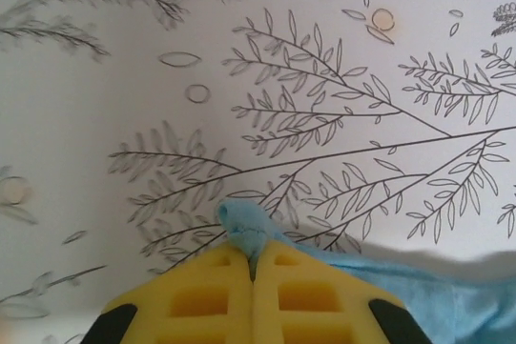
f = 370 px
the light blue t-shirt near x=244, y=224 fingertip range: 0.010 meters
